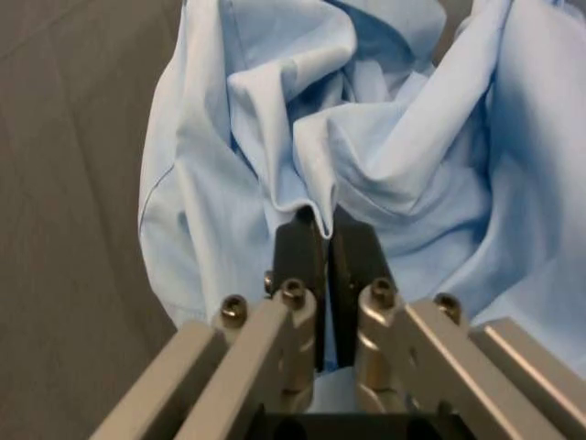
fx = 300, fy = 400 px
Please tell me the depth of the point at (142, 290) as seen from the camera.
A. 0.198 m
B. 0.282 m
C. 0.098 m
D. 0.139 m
A
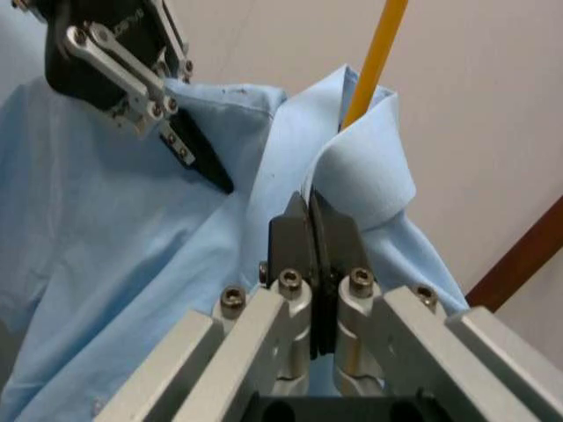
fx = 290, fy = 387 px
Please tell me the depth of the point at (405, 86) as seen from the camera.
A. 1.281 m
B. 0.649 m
B
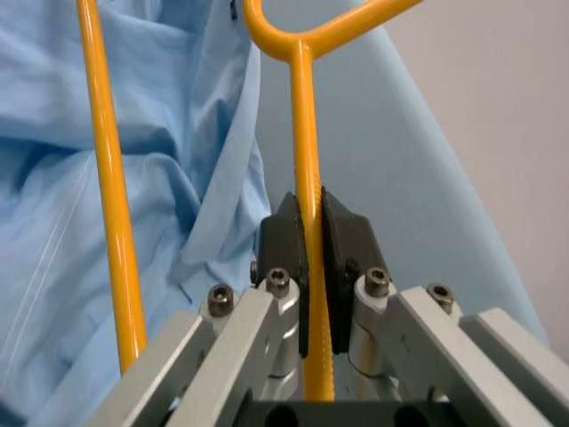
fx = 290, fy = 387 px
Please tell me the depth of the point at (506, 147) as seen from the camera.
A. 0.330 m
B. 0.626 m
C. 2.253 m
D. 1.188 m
B
